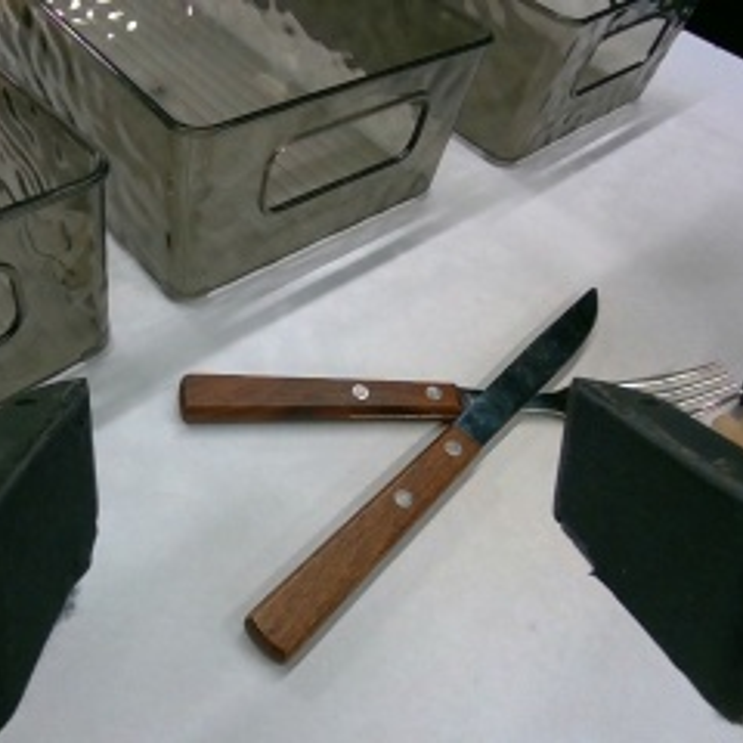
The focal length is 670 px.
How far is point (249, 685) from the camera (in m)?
0.180
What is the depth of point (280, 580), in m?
0.199
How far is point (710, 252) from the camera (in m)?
0.330
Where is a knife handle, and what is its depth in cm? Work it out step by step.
Location: (295, 611)
Opposite edges: (348, 524), (383, 559)
Size in pixels = √((383 − 348)² + (559 − 524)²) = 49 px
True size ≈ 1.4 cm
Depth = focal length × true size ÷ size in pixels = 670 × 1.4 ÷ 49 = 19.1 cm
